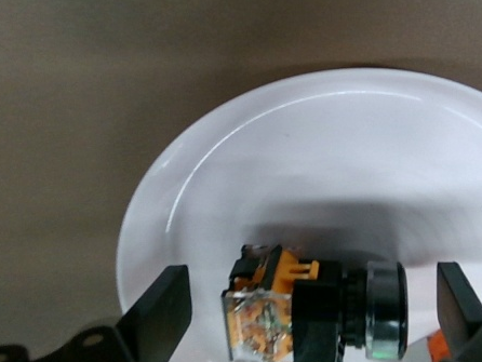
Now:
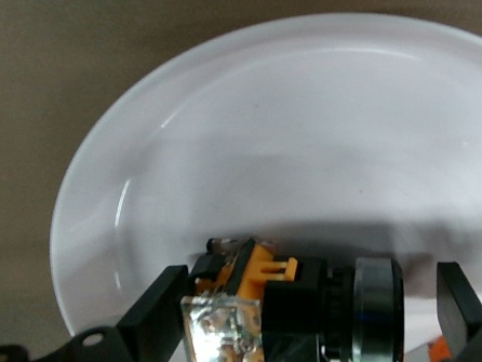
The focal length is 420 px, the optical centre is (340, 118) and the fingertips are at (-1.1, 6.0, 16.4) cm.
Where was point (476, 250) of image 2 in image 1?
[466, 247]
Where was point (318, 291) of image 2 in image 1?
[337, 288]
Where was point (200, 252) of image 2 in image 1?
[237, 255]
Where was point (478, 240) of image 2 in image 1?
[467, 240]
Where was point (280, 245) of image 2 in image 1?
[303, 250]
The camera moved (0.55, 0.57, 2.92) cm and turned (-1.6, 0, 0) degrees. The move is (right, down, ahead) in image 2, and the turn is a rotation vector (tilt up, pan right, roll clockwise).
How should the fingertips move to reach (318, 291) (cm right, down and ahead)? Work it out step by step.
In image 1: (337, 288)
Lens distortion: small
Without the rotation = (337, 288) rotated by (1.6, 0, 0) degrees = (337, 274)
Disparity in x = 337 − 318 = 19 px
Pixels from centre = 337 − 340 = -3 px
Depth = (focal length × move right − pixels from centre × move ahead) / disparity = (420 × 0.55 − (-3) × 2.92) / 19 = (231 − (-8.76)) / 19 = 239.76 / 19 = 12.6 cm
Right of the camera = (x − centre x) × depth / focal length = (318 − 340) × 12.6 / 420 = -0.7 cm
Down from the camera = (y − centre y) × depth / focal length = (291 − 118) × 12.6 / 420 = 5.2 cm
Offset = (right, down, depth) − fingertips = (-0.7, 5.2, 12.6) − (-1.1, 6.0, 16.4) = (0.4, -0.8, -3.8) cm
Would the fingertips close on that exact spot? maybe
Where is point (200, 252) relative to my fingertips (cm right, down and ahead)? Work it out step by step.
In image 1: (237, 255)
Lens distortion: small
Without the rotation = (237, 255) rotated by (1.6, 0, 0) degrees = (238, 242)
Disparity in x = 238 − 200 = 38 px
Pixels from centre = 238 − 340 = -102 px
Depth = (focal length × move right − pixels from centre × move ahead) / disparity = (420 × 0.55 − (-102) × 2.92) / 38 = (231 − (-297.84)) / 38 = 528.84 / 38 = 13.9 cm
Right of the camera = (x − centre x) × depth / focal length = (200 − 340) × 13.9 / 420 = -4.6 cm
Down from the camera = (y − centre y) × depth / focal length = (252 − 118) × 13.9 / 420 = 4.4 cm
Offset = (right, down, depth) − fingertips = (-4.6, 4.4, 13.9) − (-1.1, 6.0, 16.4) = (-3.5, -1.6, -2.5) cm
Would the fingertips close on that exact spot? no
